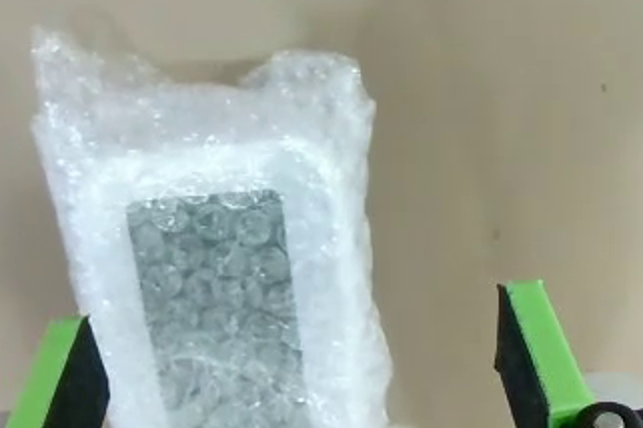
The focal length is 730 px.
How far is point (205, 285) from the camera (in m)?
0.18
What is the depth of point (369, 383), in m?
0.19
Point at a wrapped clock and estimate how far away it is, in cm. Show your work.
Position in the image: (211, 321)
Edge pixels: (81, 309), (368, 279)
Size in pixels = √((368 − 81)² + (309 − 279)²) = 289 px
Physical size ≈ 7.8 cm
Depth = focal length × physical size / size in pixels = 730 × 7.8 / 289 = 19.7 cm
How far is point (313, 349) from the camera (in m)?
0.18
